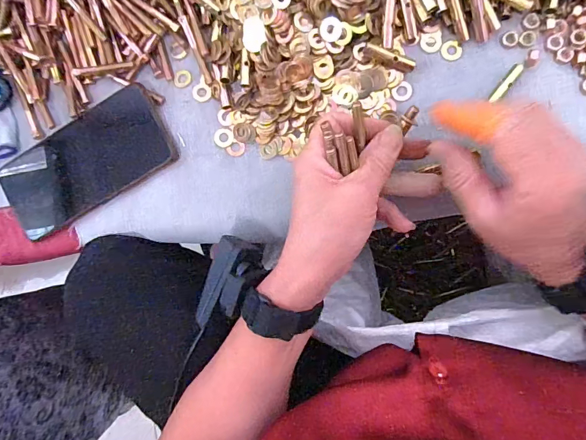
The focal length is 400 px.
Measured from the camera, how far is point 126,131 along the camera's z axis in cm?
36.2

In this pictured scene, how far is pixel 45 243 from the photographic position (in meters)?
0.377

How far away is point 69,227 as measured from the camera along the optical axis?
375mm

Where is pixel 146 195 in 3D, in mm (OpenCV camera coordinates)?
(-133, -22, 366)

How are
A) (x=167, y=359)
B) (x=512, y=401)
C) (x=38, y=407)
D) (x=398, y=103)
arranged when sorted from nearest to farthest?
1. (x=512, y=401)
2. (x=398, y=103)
3. (x=38, y=407)
4. (x=167, y=359)

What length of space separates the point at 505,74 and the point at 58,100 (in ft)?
1.271

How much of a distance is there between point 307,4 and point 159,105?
0.503 feet

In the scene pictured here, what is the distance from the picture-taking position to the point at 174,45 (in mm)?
357

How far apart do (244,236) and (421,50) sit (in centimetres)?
21.8

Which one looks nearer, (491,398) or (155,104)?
(491,398)

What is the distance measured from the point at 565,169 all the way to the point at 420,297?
44.2cm

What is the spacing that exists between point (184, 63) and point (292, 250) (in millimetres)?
204

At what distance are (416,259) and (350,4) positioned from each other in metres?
0.434

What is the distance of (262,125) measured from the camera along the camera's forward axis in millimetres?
347

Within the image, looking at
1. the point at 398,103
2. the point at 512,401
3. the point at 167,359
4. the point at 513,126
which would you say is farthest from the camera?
the point at 167,359

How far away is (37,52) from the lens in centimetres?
35.4

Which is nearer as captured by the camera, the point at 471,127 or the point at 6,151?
the point at 471,127

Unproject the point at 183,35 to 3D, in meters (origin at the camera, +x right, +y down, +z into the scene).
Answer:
(-0.095, -0.159, 0.347)

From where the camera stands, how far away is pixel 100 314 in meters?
0.566

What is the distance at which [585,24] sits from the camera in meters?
0.304

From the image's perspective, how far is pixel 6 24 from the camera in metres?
0.356

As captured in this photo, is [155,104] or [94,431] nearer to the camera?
[155,104]

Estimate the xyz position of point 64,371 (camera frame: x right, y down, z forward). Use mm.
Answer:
(-284, 189, 503)
